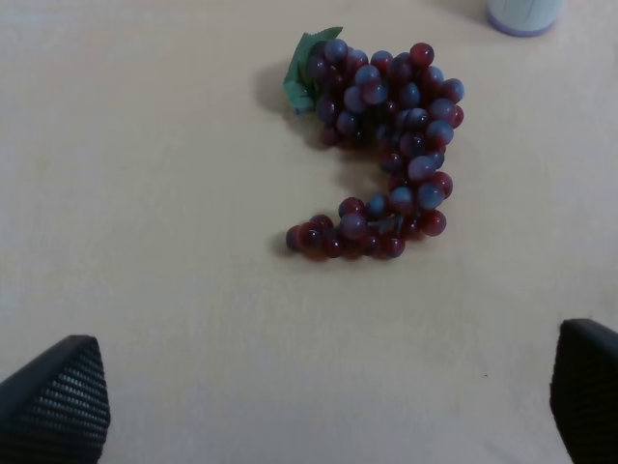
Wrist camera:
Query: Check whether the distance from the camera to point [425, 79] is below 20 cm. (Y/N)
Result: N.
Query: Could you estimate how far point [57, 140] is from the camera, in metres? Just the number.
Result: 0.464
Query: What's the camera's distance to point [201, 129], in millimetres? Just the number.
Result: 478
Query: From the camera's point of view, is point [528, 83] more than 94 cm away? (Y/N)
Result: N.
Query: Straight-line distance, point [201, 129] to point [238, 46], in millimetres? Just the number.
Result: 103
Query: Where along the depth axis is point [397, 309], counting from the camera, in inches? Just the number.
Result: 15.7
